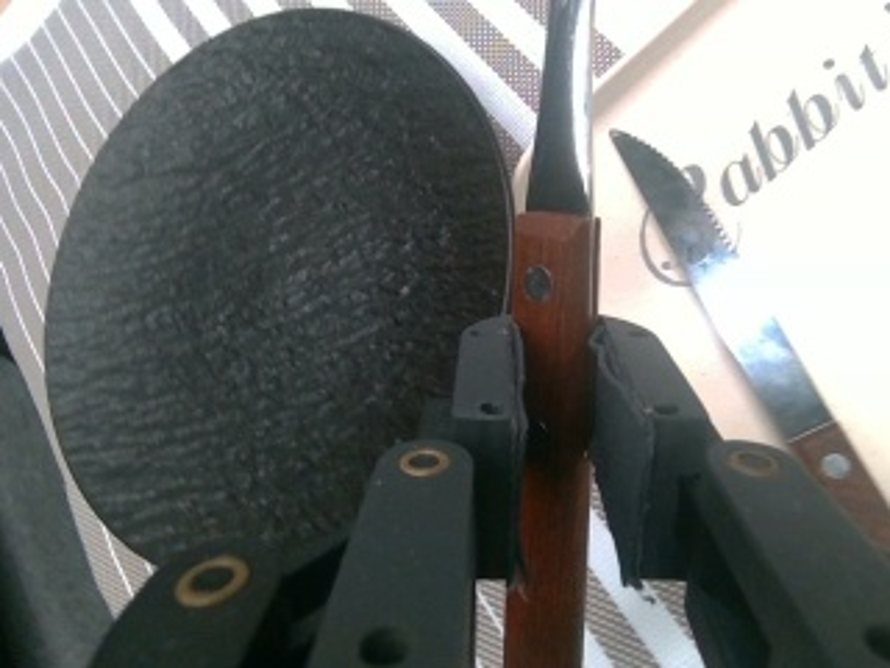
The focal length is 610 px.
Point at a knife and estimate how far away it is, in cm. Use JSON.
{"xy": [743, 321], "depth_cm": 17.2}
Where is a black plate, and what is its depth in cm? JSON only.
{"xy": [282, 263], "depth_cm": 22.9}
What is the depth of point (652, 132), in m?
0.19
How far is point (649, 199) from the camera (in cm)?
18.7
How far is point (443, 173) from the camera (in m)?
0.20
